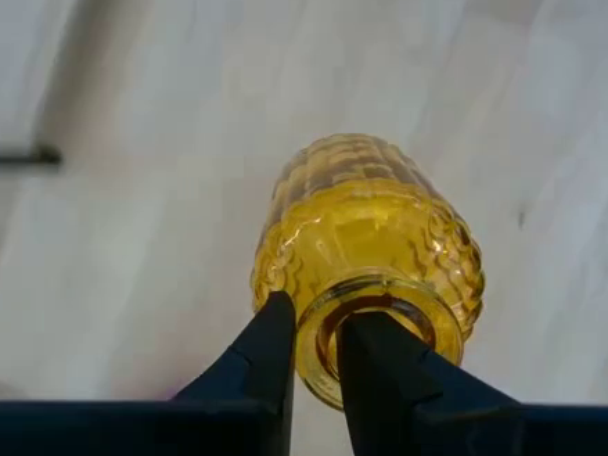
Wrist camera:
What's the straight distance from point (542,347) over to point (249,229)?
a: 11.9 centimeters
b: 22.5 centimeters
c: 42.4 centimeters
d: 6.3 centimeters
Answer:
b
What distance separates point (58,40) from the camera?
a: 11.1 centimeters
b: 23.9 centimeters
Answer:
b
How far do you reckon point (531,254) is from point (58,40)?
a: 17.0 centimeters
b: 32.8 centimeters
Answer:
b
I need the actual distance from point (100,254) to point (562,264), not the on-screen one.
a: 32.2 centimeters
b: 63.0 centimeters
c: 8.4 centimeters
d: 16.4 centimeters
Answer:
a
